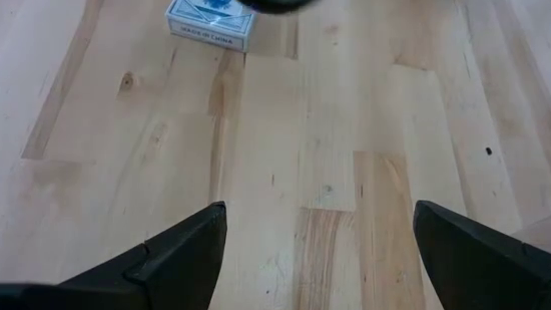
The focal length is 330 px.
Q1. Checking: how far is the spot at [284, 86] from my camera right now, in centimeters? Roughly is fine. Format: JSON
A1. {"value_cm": 26}

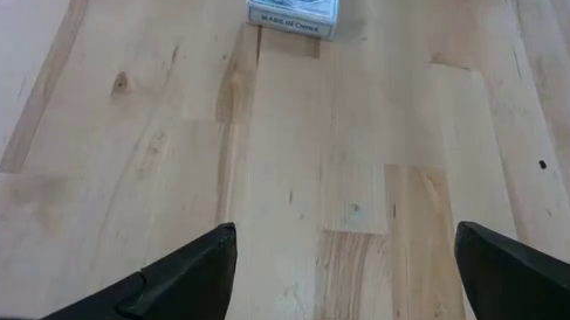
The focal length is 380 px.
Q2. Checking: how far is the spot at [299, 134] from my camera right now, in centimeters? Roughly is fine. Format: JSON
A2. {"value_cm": 25}

